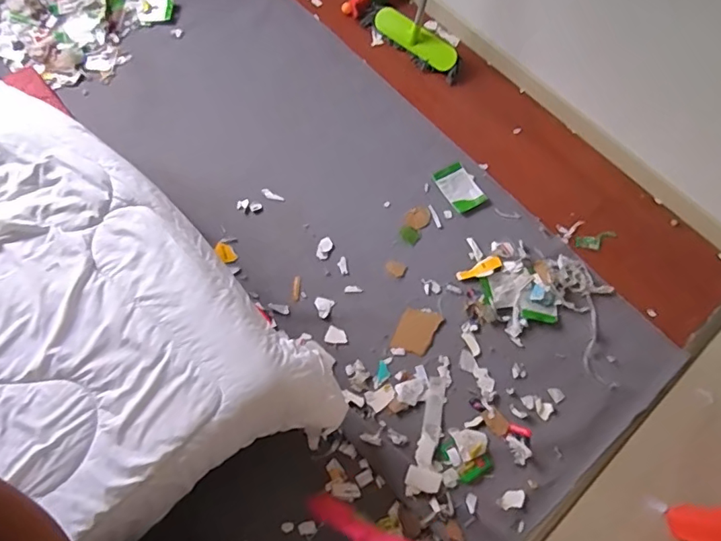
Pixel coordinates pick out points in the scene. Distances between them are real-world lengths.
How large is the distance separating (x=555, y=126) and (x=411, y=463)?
1258 mm

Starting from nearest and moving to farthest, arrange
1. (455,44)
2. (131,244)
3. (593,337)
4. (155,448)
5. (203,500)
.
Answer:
1. (155,448)
2. (131,244)
3. (203,500)
4. (593,337)
5. (455,44)

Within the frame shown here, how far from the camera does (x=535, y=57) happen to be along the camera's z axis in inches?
71.45

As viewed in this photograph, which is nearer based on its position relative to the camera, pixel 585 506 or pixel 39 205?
pixel 39 205

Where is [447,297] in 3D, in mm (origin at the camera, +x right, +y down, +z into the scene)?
(266, 83, 1583)

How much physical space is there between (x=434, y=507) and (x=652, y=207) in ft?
3.92

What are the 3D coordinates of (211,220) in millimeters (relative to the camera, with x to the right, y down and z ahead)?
(-477, -160, 1658)

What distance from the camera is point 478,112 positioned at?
1.83 m

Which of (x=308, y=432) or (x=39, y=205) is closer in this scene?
(x=39, y=205)

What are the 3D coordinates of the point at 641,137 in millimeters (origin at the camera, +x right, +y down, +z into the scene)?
(930, -440, 1717)

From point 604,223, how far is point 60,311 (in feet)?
5.22

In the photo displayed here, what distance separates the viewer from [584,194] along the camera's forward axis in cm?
172.5

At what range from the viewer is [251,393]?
111.1 centimetres

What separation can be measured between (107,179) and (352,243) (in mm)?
715

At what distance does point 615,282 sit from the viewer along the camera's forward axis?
1.63 meters

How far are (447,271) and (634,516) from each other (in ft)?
2.73

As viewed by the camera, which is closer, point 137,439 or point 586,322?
point 137,439

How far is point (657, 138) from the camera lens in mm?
1682

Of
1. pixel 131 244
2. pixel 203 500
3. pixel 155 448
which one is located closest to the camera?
pixel 155 448

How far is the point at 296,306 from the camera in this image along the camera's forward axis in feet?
5.16

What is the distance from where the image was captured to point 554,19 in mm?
1728

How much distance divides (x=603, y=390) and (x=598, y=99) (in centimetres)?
97.3

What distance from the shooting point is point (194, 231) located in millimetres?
1294
